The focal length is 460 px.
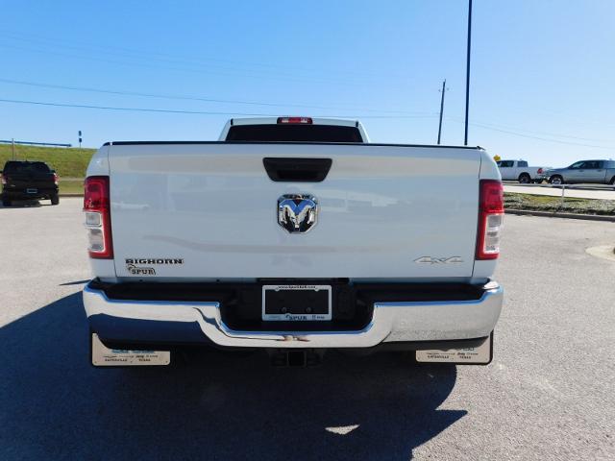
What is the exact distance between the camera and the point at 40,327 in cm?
429

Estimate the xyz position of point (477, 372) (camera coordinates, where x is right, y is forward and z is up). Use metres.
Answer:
(1.26, 3.44, -1.06)

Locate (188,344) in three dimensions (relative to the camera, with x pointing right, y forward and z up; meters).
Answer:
(-0.62, 2.43, -0.60)

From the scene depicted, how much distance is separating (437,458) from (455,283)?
895mm

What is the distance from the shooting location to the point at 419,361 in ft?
9.14

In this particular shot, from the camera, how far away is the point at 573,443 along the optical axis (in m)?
2.50

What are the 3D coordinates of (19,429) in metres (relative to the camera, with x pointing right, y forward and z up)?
(-1.60, 2.57, -1.11)

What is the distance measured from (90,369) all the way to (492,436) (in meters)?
2.74

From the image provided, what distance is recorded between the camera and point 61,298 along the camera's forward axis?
209 inches

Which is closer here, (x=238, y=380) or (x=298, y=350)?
(x=298, y=350)

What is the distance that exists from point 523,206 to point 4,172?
65.1 feet

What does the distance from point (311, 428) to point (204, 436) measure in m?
0.60

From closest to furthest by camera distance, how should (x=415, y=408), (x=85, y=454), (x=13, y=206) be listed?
(x=85, y=454)
(x=415, y=408)
(x=13, y=206)

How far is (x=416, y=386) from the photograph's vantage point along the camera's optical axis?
3178 mm

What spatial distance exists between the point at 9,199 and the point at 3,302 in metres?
15.7

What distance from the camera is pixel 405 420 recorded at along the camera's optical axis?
271 centimetres

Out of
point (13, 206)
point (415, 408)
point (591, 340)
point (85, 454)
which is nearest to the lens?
point (85, 454)

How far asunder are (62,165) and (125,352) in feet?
240

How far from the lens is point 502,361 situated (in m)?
3.61

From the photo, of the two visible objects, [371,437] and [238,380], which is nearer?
[371,437]

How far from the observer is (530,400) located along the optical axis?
297 cm

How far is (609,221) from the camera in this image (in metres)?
14.2

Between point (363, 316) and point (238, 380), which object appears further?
point (238, 380)
